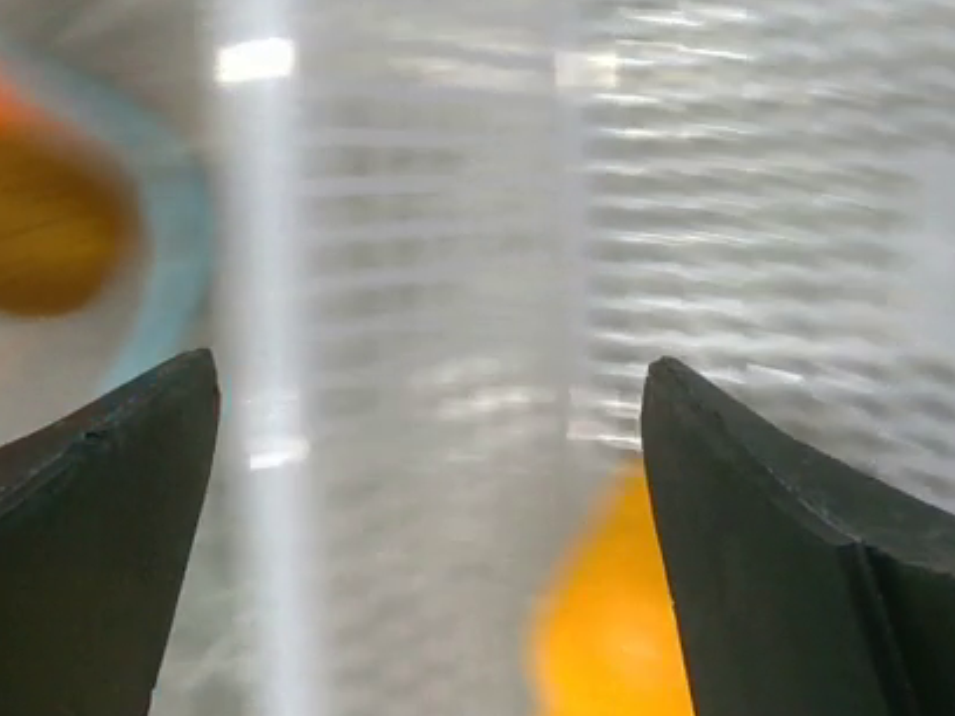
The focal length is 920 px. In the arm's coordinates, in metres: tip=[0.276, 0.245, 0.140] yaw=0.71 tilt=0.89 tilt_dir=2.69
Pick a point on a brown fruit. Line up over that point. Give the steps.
Brown fruit: at (3, 223)
Going straight down, the gripper lands at: (636, 301)
Gap right in the image ≈ -0.163 m
Gap up in the image ≈ 0.023 m
Image right, in the arm's axes = (cos(yaw), sin(yaw)) = (cos(0.71), sin(0.71)) = (0.758, 0.652)
Image up, in the arm's axes = (-sin(yaw), cos(yaw)) = (-0.652, 0.758)
Move = gap right · image right + gap up · image up = -0.163 · (0.758, 0.652) + 0.023 · (-0.652, 0.758) = (-0.139, -0.089) m
New position = tip + move = (0.276, 0.245) + (-0.139, -0.089) = (0.137, 0.156) m
Distance to move = √((-0.139)² + (-0.089)²) = 0.165 m
Lined up to begin with (within 0.02 m)? 0.165 ≥ 0.02, so no
